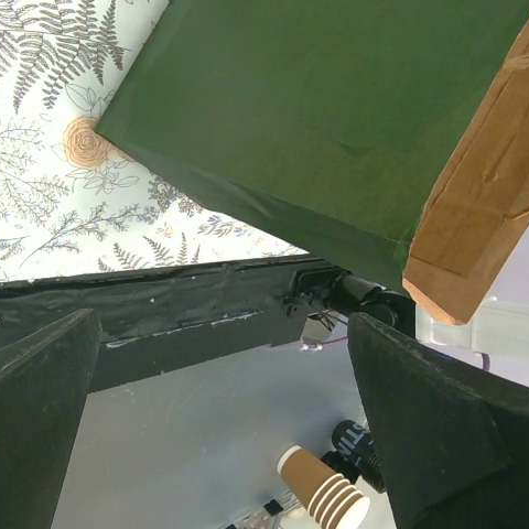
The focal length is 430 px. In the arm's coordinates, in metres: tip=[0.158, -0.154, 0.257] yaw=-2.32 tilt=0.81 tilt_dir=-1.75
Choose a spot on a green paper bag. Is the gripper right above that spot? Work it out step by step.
Green paper bag: pixel (312, 120)
Where the gripper would land: (5, 177)
Gap right in the image ~ 0.076 m
Gap up in the image ~ 0.056 m
Image right, in the arm's axes = (cos(yaw), sin(yaw)) = (cos(-2.32), sin(-2.32)) = (-0.681, -0.732)
Image up, in the arm's axes = (-sin(yaw), cos(yaw)) = (0.732, -0.681)
Move = gap right * image right + gap up * image up = 0.076 * (-0.681, -0.732) + 0.056 * (0.732, -0.681) = (-0.011, -0.094) m
Target = tip + move = (0.158, -0.154) + (-0.011, -0.094) = (0.147, -0.248) m
Distance to move = sqrt((-0.011)**2 + (-0.094)**2) = 0.095 m
Lined up (within 0.02 m)? 0.095 >= 0.02, so no
